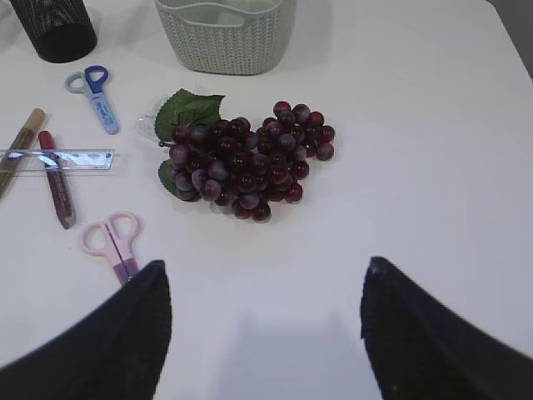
Q: How far apart are the fingertips and the pink scissors at 112,242, in metres? Tell me briefly.
A: 0.287 m away.
Q: Estimate the left/right move needed to align the gripper with the grape at 246,159. Answer in metres. Answer in a sentence.
A: It comes to 0.011 m left.
Q: What's the remaining forward stroke to the grape at 246,159, in metres? Tell me briefly.
A: The grape at 246,159: 0.228 m.
